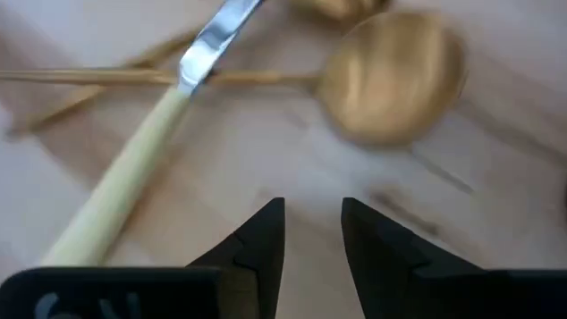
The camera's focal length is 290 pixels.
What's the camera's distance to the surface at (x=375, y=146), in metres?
About 0.113 metres.
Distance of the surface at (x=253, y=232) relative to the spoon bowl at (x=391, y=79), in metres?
About 0.075 metres.
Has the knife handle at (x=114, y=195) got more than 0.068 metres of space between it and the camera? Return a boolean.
True
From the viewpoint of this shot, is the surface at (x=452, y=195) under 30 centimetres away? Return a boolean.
True
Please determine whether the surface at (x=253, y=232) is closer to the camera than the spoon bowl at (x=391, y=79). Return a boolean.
True
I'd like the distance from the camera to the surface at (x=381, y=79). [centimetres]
About 10.7 centimetres.
